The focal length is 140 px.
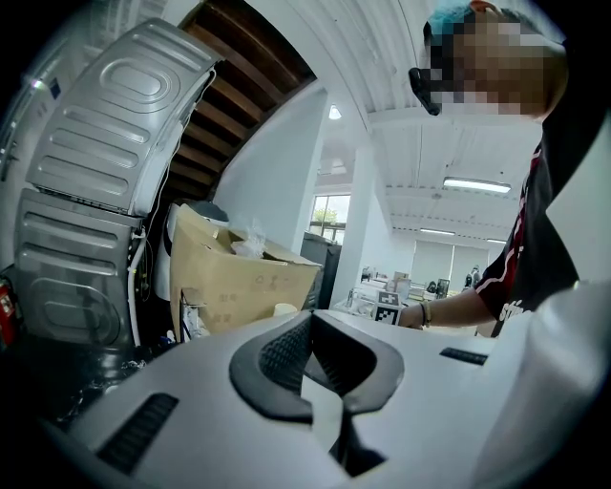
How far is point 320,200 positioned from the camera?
3551 millimetres

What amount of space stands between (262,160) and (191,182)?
1.232 meters

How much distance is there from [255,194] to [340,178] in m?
2.316

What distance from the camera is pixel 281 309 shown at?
1.625ft

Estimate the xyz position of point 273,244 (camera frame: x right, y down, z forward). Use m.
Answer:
(-0.210, 0.018, 0.886)

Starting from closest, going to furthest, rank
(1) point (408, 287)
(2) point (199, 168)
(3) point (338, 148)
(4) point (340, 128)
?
(2) point (199, 168) < (4) point (340, 128) < (3) point (338, 148) < (1) point (408, 287)

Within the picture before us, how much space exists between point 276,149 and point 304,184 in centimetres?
62.6

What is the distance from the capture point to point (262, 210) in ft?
3.872

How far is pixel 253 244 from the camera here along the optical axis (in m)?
0.563

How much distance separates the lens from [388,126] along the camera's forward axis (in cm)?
129.1

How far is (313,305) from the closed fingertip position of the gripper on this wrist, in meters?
1.464

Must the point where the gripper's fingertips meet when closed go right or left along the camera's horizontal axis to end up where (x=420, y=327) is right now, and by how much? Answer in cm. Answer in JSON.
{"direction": "right", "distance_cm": 28.5}

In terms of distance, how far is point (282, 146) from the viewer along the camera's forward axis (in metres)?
1.196

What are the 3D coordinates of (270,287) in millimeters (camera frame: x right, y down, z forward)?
(-133, 164, 503)

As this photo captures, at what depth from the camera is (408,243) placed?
14.969ft

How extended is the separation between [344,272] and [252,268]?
133.2 cm

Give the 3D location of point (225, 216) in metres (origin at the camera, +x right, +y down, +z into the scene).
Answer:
(-0.763, -0.243, 1.239)

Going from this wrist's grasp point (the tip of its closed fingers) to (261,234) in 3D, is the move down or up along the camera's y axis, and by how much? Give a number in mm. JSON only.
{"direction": "up", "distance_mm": 87}

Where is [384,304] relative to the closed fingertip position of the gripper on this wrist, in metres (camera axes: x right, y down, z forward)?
(0.180, 0.099, 0.202)

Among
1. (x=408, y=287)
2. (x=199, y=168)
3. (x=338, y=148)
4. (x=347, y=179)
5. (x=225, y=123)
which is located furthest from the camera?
(x=408, y=287)

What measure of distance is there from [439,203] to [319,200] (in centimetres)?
308.2

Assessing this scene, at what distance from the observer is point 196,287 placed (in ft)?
1.105

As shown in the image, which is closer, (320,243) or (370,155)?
(320,243)

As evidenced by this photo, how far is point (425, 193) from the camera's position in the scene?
2487 millimetres

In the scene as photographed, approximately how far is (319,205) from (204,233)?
309.7 centimetres

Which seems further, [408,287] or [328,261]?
[408,287]

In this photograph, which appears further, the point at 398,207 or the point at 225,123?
the point at 398,207
